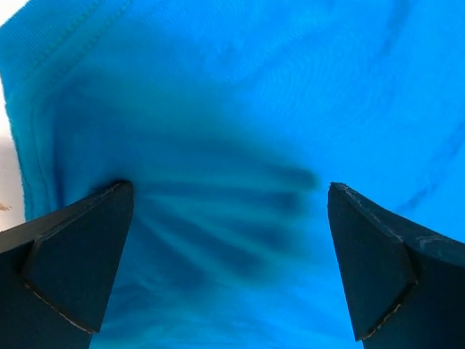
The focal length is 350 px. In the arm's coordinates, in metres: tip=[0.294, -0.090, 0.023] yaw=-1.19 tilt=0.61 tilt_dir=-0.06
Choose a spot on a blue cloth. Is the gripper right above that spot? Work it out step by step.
Blue cloth: at (274, 93)
Where the gripper would land: (223, 181)
Gap right in the picture ~ 0.023 m
Gap up in the picture ~ 0.038 m
Picture right, in the arm's axes = (cos(yaw), sin(yaw)) = (cos(-1.19), sin(-1.19)) = (0.372, -0.928)
Picture up, in the arm's axes = (-sin(yaw), cos(yaw)) = (0.928, 0.372)
Move = gap right * picture right + gap up * picture up = 0.023 * (0.372, -0.928) + 0.038 * (0.928, 0.372) = (0.044, -0.007) m
New position = tip + move = (0.294, -0.090) + (0.044, -0.007) = (0.338, -0.097) m
Length of the move = sqrt(0.044**2 + (-0.007)**2) = 0.045 m
Lined up (within 0.02 m)? 0.045 >= 0.02, so no
